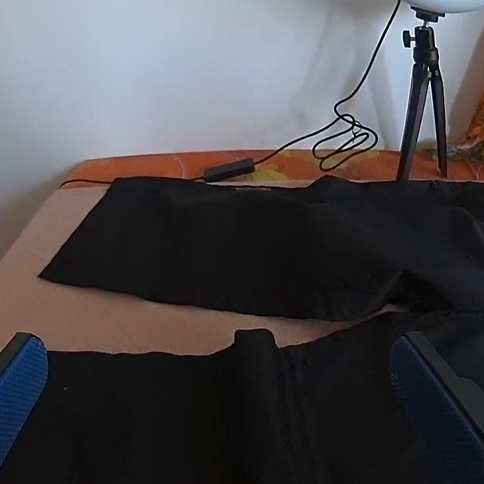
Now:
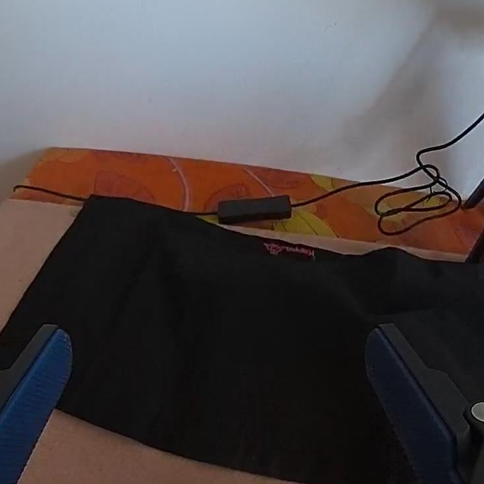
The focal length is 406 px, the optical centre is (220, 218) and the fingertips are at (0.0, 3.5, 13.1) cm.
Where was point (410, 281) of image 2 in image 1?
[340, 192]
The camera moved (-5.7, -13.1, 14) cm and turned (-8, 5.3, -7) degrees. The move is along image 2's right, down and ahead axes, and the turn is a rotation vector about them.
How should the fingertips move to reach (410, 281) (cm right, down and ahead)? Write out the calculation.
Match in image 1: (340, 192)
Lens distortion: significant, but it mostly cancels in the depth
Without the rotation = (340, 192) rotated by (8, -5.3, 7) degrees = (307, 148)
Parallax in y = 148 - 281 = -133 px
Pixels from centre = 148 - 218 = -70 px
Depth = (focal length × move down - pixels from centre × move ahead) / parallax = (406 × (-13.1) - (-70) × 14) / (-133) = (-5318.6 - (-980)) / (-133) = -4338.6 / (-133) = 32.6 cm
Right of the camera ≈ 16.7 cm
Down from the camera ≈ 5.5 cm
Offset = (right, down, depth) - fingertips = (16.7, 5.5, 32.6) - (0.0, 3.5, 13.1) = (16.7, 2.0, 19.5) cm
Between the fingers? no
